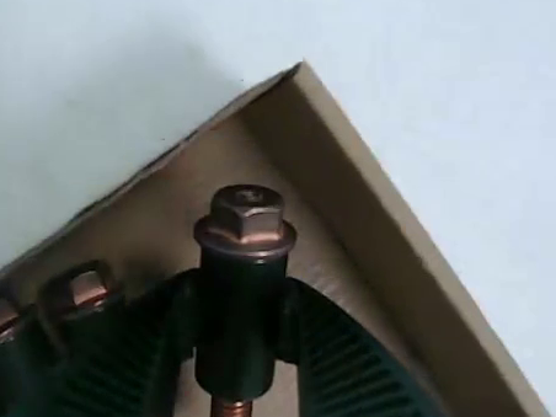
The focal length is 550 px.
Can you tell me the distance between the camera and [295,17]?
16.7cm

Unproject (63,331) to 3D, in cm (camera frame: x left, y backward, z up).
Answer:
(5.2, -13.3, -3.0)

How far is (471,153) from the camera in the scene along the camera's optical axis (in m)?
0.184

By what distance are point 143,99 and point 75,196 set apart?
3.4 cm

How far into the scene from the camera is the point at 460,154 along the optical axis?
0.601 ft

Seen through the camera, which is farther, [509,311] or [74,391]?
[509,311]

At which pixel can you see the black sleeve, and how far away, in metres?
[238,335], 0.125 metres

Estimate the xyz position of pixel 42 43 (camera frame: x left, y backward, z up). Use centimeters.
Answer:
(6.5, -15.0, 4.5)

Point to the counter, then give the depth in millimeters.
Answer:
(36,28), 150 millimeters

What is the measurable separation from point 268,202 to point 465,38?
0.101 metres

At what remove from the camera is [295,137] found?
0.140 m

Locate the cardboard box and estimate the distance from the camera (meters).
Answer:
(391,236), 0.133 meters

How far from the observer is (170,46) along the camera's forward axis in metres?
0.158

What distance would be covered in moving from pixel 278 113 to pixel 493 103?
0.085m

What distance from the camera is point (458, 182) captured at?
0.603 feet

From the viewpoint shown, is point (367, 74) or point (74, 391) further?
point (367, 74)

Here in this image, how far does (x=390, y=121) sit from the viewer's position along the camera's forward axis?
0.177 metres

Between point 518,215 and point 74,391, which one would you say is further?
point 518,215

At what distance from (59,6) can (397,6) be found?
101 mm

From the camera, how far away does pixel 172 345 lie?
11.2 cm

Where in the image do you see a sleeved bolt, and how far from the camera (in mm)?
[246, 226], 119 mm
